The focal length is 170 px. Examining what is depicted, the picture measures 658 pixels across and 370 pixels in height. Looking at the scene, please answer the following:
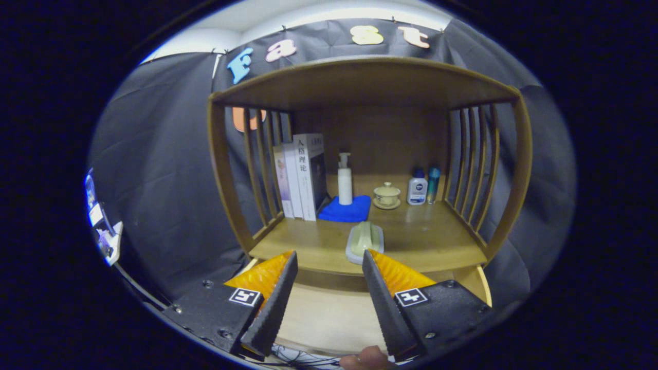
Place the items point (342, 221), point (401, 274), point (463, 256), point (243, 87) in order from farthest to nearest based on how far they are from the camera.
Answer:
point (342, 221)
point (463, 256)
point (243, 87)
point (401, 274)

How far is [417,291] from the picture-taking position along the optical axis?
64 mm

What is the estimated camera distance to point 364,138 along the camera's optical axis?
0.51 metres

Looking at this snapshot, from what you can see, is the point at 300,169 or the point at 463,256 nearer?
the point at 463,256

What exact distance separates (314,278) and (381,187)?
0.37 m

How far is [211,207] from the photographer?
908 mm

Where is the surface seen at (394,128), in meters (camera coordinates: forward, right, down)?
(0.472, 0.192, -0.218)

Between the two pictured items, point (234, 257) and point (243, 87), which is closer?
point (243, 87)

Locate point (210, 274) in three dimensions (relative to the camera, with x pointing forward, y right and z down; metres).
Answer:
(0.806, -0.945, 0.765)

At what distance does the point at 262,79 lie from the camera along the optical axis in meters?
0.19

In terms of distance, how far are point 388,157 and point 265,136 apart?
0.39 metres

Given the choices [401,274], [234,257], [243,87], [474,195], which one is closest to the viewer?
[401,274]

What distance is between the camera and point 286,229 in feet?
1.39

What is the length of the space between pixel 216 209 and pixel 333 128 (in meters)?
1.02

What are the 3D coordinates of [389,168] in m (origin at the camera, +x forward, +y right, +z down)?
(0.523, 0.186, -0.074)

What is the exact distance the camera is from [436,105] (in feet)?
1.18

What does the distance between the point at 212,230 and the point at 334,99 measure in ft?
3.91

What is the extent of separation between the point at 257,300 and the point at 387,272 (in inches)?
3.52

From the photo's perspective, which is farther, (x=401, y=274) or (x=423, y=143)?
(x=423, y=143)

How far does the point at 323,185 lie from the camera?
549mm

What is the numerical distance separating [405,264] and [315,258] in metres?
0.18

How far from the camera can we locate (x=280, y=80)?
212 millimetres

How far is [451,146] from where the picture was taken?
16.27 inches
